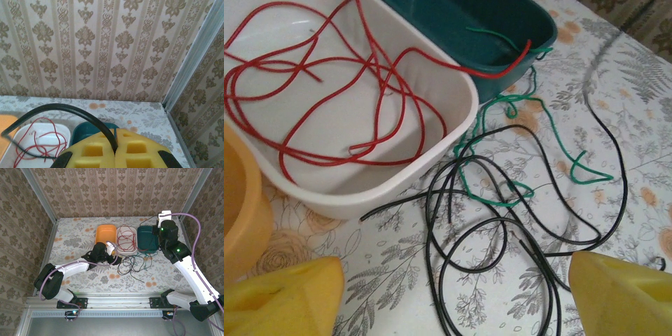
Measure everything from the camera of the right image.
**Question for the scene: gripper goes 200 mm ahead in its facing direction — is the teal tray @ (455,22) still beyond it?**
yes

